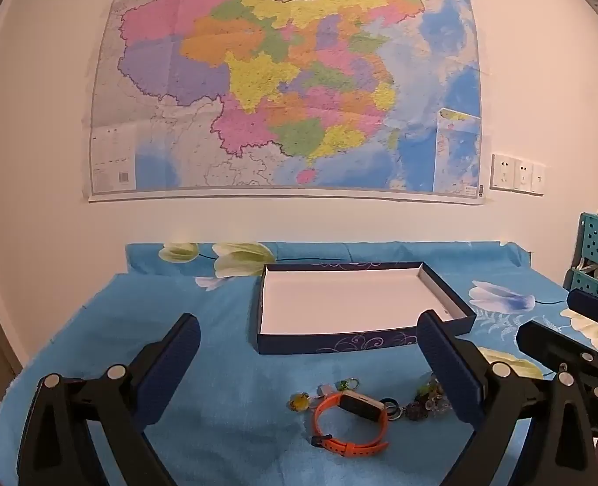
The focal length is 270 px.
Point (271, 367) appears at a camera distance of 27.8 cm.
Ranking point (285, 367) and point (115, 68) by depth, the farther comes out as point (115, 68).
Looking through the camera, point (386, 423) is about 18.7 cm away.
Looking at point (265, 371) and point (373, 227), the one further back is point (373, 227).
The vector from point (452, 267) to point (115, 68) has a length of 88.5 cm.
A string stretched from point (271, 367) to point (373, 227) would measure 36.6 cm.
